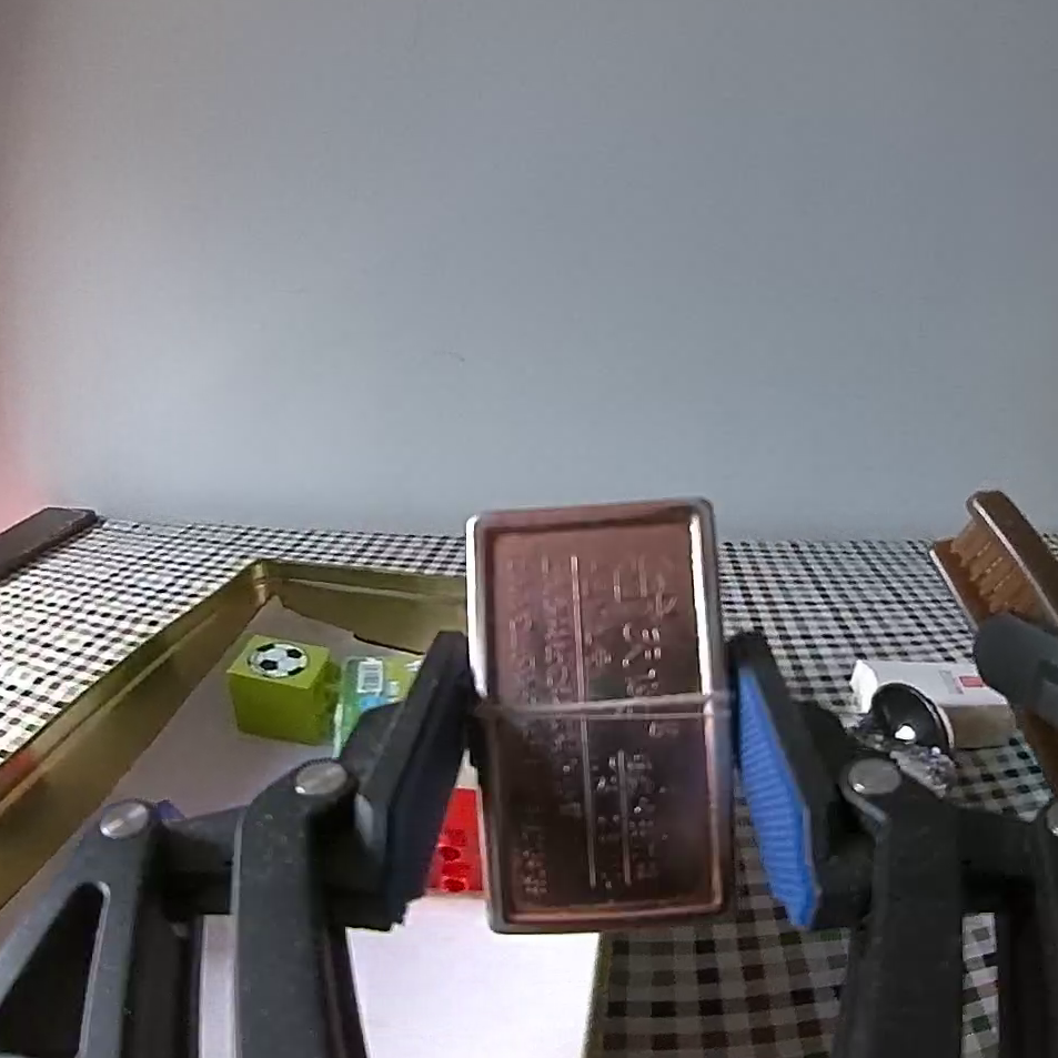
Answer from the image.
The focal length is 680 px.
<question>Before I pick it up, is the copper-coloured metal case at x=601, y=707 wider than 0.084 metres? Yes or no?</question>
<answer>no</answer>
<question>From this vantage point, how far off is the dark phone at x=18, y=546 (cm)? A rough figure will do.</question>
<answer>39 centimetres from the camera.</answer>
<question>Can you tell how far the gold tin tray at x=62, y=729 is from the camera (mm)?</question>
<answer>172 millimetres.</answer>
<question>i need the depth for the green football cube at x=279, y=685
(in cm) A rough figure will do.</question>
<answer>It's about 24 centimetres away.</answer>
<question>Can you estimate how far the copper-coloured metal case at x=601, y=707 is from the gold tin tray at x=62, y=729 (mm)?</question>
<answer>Close to 207 millimetres.</answer>
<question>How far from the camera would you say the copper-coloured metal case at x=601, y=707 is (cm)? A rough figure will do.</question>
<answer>Close to 10 centimetres.</answer>
